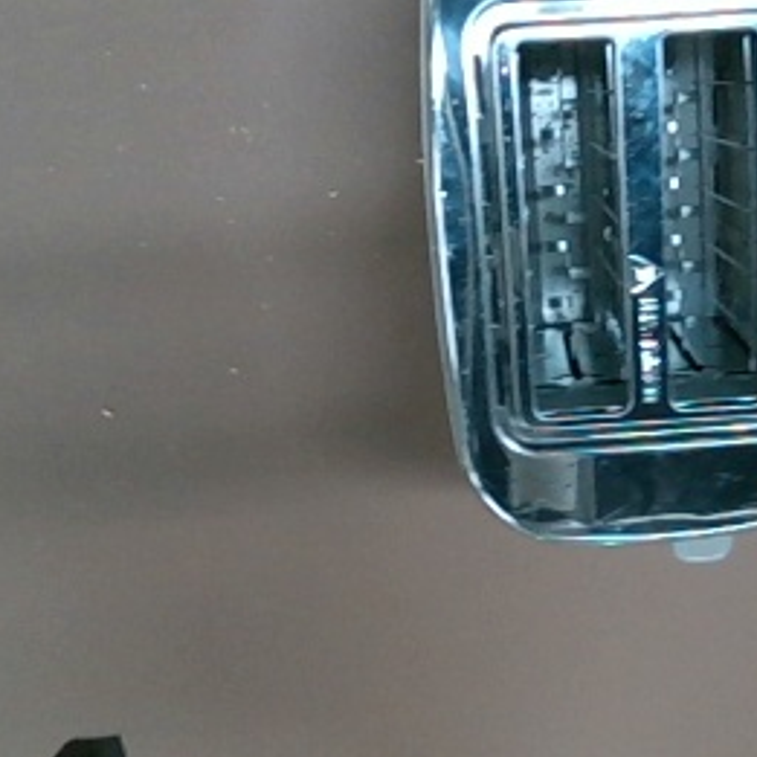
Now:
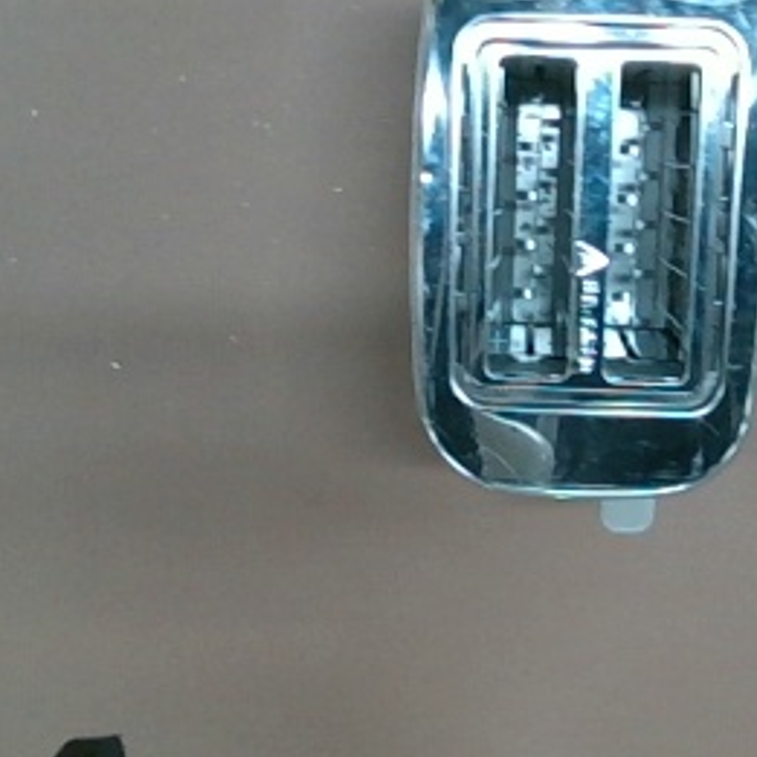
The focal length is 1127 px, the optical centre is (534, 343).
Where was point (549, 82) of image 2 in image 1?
[570, 57]
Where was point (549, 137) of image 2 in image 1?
[568, 114]
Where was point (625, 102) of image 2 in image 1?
[664, 78]
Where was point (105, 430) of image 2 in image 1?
[105, 484]
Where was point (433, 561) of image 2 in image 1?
[481, 588]
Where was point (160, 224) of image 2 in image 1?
[138, 252]
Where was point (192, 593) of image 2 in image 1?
[222, 647]
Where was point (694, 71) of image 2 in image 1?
[747, 35]
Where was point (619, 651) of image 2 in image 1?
[691, 663]
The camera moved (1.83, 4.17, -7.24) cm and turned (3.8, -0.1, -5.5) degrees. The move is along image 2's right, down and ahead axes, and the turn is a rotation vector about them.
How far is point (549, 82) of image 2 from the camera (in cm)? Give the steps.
Match in image 1: (570, 57)
Lens distortion: small
Corrected for the turn = (570, 57) rotated by (-3.8, 0.1, 5.5) degrees = (595, 140)
Parallax in y = 140 - 82 = 58 px
Pixels from centre = 140 - 343 = -203 px
Depth = (focal length * move down - pixels from centre * move ahead) / parallax = (1127 * 4.17 - (-203) * (-7.24)) / 58 = (4699.59 - 1469.72) / 58 = 3229.87 / 58 = 55.7 cm
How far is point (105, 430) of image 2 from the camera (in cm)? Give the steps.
Match in image 1: (105, 484)
Lens distortion: small
Corrected for the turn = (105, 484) rotated by (-3.8, 0.1, 5.5) degrees = (88, 518)
Parallax in y = 518 - 430 = 88 px
Pixels from centre = 518 - 343 = 175 px
Depth = (focal length * move down - pixels from centre * move ahead) / parallax = (1127 * 4.17 - 175 * (-7.24)) / 88 = (4699.59 - (-1267)) / 88 = 5966.59 / 88 = 67.8 cm
